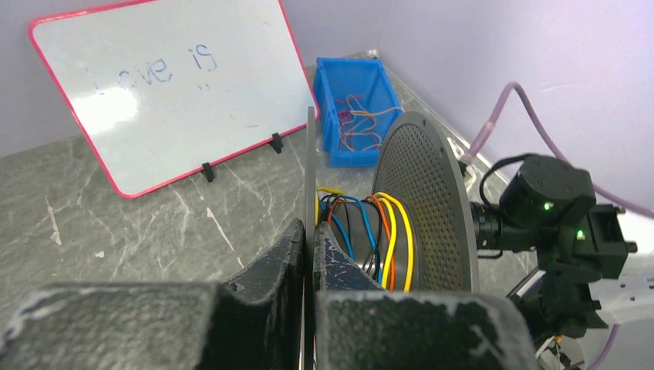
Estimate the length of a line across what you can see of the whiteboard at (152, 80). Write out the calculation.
Real size ≈ 41.6 cm
Opposite edges: (73, 114), (287, 24)
Size in the image = sqrt((287 - 73)^2 + (114 - 24)^2) = 232 px
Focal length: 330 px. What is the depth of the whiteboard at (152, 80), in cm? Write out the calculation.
Distance = focal length * real size / size in the image = 330 * 41.6 / 232 = 59.2 cm
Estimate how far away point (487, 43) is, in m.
0.731
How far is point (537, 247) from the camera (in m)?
0.378
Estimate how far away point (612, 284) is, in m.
0.426
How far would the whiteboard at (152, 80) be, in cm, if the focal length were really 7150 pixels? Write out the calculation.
Distance = focal length * real size / size in the image = 7150 * 41.6 / 232 = 1282.1 cm
